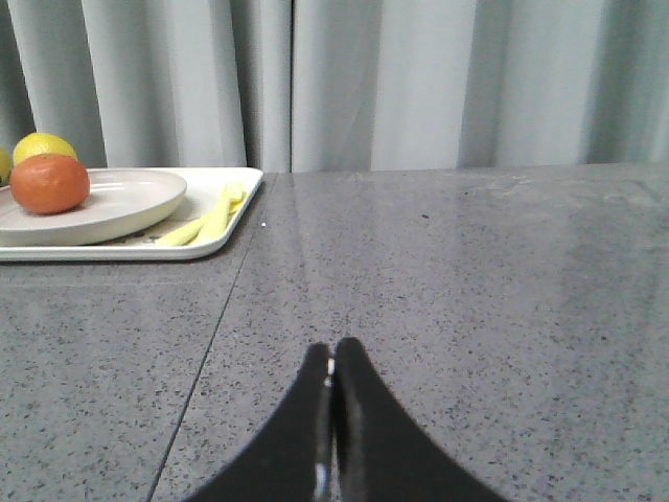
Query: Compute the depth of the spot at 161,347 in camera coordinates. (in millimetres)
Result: 311
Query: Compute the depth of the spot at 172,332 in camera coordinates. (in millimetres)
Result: 328
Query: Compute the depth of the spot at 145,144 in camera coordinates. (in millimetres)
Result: 714
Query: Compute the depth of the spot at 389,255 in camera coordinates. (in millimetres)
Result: 432
